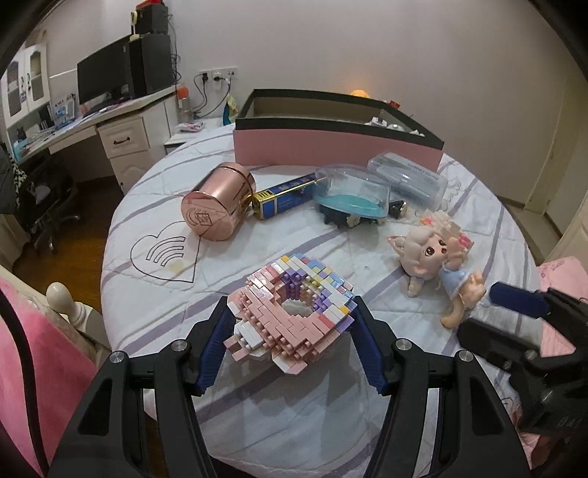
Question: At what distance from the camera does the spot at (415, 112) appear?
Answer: ~119.4 centimeters.

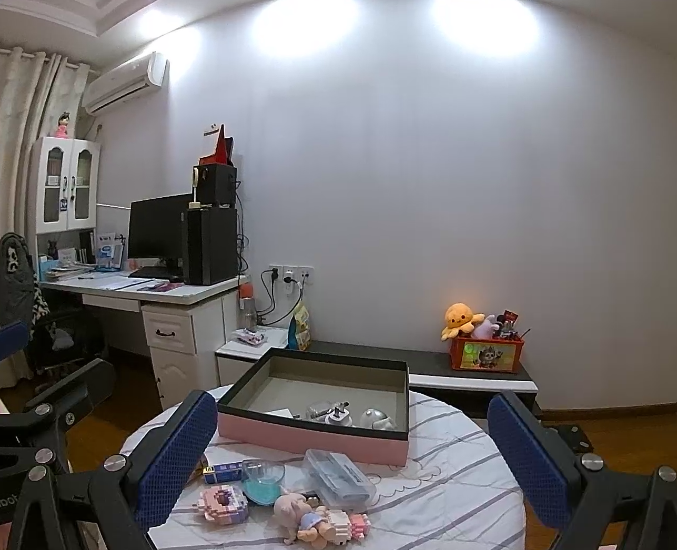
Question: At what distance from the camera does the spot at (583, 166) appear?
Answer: ~124.9 centimeters.

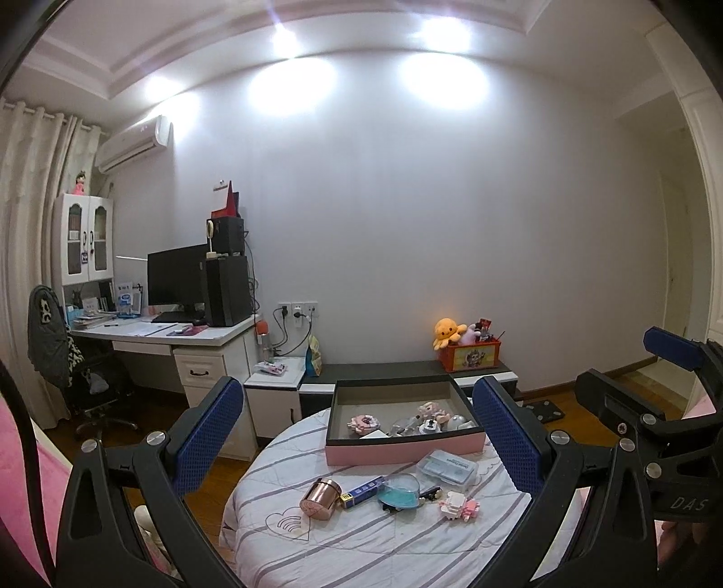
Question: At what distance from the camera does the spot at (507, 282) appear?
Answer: ~153.7 centimeters.

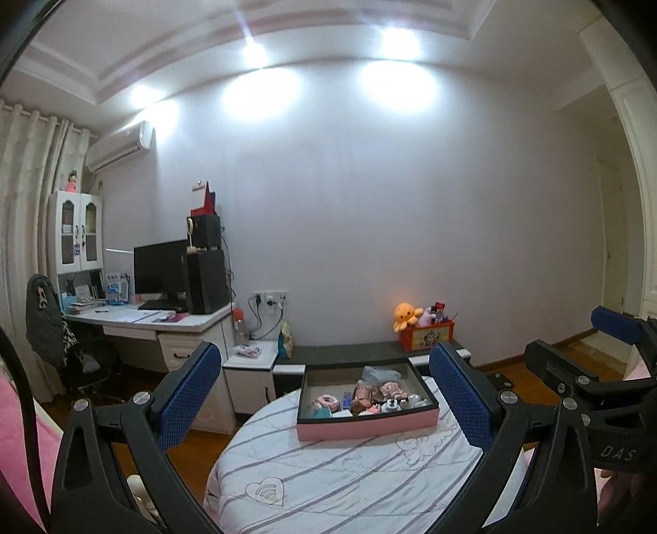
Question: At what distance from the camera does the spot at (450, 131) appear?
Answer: ~147.9 centimeters.

